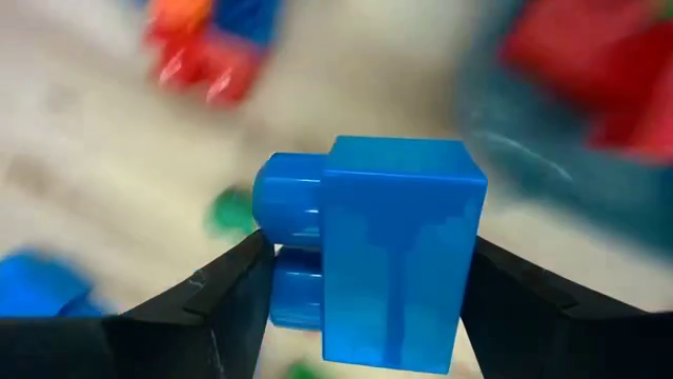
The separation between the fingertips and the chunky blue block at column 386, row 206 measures 3.3 cm.
